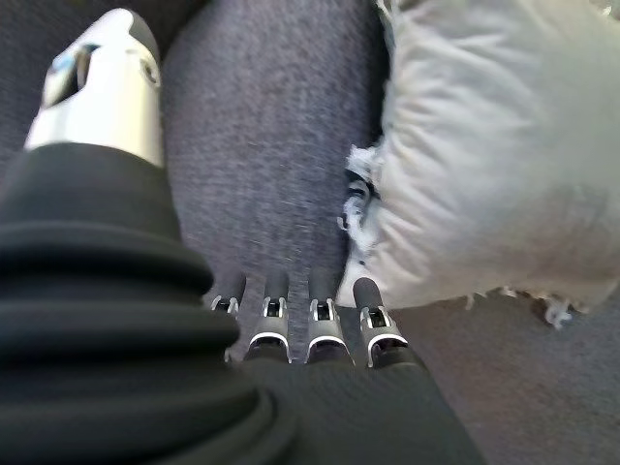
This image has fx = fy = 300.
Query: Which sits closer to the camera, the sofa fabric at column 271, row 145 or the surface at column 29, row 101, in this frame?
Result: sofa fabric at column 271, row 145
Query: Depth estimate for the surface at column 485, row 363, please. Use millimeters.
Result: 499
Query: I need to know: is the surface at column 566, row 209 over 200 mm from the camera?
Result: yes
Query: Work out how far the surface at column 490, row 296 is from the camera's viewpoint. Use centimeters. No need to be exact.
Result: 51
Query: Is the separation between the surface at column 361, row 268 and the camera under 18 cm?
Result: no
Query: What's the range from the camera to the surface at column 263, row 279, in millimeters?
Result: 338
